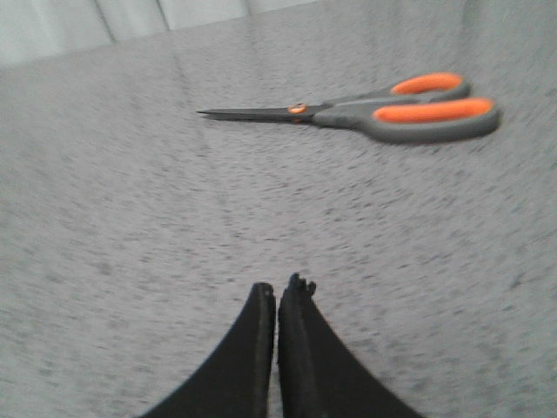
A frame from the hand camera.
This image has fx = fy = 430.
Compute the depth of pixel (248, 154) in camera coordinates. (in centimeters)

About 26.9 cm.

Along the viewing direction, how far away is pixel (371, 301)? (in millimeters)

Close to 163 mm.

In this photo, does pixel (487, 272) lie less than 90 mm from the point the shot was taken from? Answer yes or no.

No

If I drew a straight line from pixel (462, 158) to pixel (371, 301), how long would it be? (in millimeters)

Best guess: 106 mm.

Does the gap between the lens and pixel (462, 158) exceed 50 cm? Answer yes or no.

No

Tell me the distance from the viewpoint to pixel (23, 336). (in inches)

Depth: 7.2 in.

